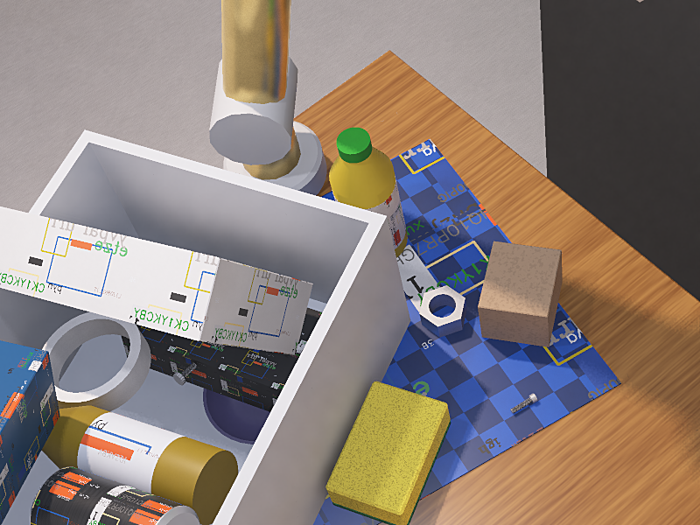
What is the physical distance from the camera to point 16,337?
109.3 cm

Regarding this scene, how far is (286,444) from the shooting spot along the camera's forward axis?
0.952 metres

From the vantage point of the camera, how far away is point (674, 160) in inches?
57.92

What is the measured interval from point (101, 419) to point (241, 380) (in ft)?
0.416

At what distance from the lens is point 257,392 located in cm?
106.8

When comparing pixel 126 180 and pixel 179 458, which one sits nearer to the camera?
pixel 179 458

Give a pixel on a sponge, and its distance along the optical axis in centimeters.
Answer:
[389,454], 104.6 centimeters

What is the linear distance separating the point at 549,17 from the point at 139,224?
592 millimetres

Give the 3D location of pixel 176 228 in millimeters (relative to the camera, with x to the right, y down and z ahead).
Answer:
(-165, -32, 1184)

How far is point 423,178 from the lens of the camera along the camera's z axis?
124.5 cm

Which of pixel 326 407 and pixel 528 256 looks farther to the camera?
pixel 528 256

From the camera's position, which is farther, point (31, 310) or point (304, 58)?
point (304, 58)

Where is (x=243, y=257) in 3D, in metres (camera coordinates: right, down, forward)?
(-0.100, -0.005, 1.173)

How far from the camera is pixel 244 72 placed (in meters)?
1.099

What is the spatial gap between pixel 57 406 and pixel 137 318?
122 millimetres

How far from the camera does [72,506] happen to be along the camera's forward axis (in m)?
0.935

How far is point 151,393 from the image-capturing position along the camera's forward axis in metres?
1.154

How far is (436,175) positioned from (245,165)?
7.50 inches
